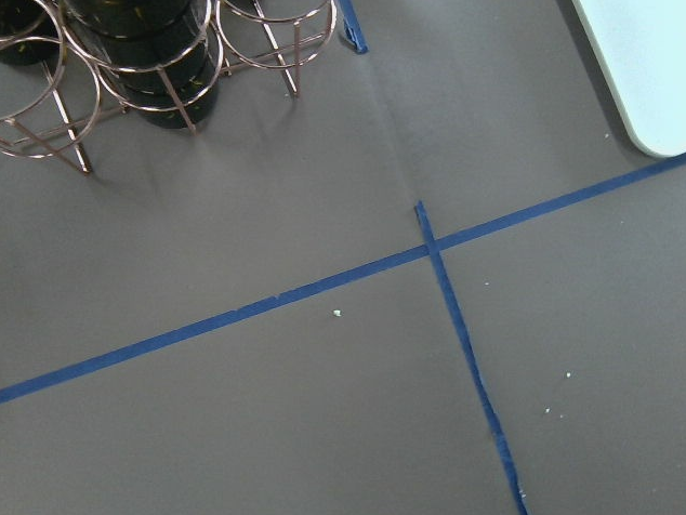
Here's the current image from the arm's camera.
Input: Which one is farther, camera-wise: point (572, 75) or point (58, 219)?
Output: point (572, 75)
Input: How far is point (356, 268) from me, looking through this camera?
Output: 40.9 cm
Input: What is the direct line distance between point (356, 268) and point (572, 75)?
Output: 26.5 cm
